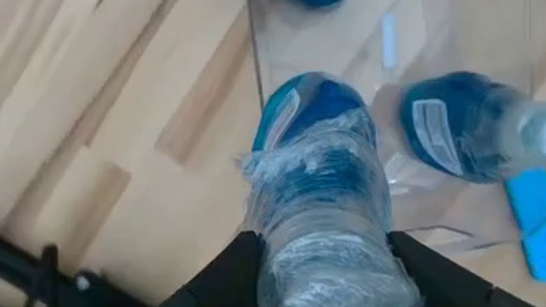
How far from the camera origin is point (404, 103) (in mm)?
338

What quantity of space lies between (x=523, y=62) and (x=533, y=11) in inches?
1.58

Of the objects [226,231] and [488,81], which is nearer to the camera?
[488,81]

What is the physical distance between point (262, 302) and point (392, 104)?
0.291 meters

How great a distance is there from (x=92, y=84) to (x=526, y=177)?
35.3cm

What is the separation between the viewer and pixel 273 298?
0.082m

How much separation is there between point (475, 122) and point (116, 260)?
11.39 inches

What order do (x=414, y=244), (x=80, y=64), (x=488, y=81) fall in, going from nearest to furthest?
(x=414, y=244), (x=488, y=81), (x=80, y=64)

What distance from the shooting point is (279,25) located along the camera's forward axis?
0.345 m

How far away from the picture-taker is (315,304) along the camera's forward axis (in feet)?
0.252

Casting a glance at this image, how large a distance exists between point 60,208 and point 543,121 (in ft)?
1.117

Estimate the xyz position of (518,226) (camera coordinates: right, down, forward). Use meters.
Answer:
(0.210, 0.062, 0.362)

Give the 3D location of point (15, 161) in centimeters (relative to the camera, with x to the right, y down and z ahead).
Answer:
(-20.3, 0.7, 35.1)

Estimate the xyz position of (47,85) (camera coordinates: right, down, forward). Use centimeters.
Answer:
(-17.3, -5.2, 34.6)

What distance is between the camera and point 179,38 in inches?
13.55

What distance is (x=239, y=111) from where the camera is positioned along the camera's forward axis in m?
0.351

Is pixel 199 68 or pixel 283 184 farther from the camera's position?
pixel 199 68

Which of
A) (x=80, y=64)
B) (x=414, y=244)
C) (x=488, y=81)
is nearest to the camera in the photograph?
(x=414, y=244)

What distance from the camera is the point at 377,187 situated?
0.118 meters

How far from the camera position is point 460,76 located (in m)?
0.271

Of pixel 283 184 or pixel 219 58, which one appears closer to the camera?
pixel 283 184

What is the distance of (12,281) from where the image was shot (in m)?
0.344

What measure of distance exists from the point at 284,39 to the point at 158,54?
9.8 centimetres
